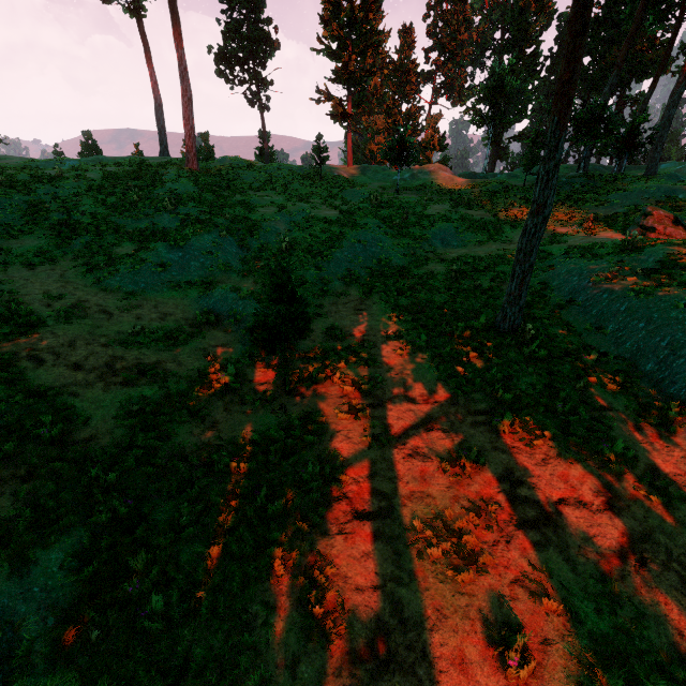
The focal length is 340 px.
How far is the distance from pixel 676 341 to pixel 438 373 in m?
6.36

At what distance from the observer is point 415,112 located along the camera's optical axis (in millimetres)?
53281

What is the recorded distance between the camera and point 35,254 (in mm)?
15359

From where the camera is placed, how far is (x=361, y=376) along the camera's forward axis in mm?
10141

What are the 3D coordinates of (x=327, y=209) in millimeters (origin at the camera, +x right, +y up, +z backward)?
(-1058, 9082, -23344)

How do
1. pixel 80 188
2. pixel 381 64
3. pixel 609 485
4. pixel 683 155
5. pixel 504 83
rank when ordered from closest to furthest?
pixel 609 485 < pixel 80 188 < pixel 504 83 < pixel 381 64 < pixel 683 155

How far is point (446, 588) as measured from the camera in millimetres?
5395

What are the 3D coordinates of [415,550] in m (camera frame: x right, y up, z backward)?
(1.25, -3.57, -5.91)

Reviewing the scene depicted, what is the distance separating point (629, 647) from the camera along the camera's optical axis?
4832 millimetres

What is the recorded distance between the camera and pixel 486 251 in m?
18.5

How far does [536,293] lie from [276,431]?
1197cm

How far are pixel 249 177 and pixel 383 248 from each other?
59.1ft

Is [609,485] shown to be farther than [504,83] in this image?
No

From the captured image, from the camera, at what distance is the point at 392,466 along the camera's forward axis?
24.4 ft

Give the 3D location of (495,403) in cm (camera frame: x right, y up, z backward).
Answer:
(413, -164, -927)

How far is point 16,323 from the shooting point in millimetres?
10523

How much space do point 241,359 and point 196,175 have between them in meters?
21.0

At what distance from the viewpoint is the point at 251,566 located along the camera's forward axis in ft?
17.7

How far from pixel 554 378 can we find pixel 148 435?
10585mm

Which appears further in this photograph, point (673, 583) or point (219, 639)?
point (673, 583)

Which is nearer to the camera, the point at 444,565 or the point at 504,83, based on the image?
the point at 444,565

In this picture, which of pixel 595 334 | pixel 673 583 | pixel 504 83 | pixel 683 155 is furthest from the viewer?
pixel 683 155

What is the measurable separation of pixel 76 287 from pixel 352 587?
47.2 ft
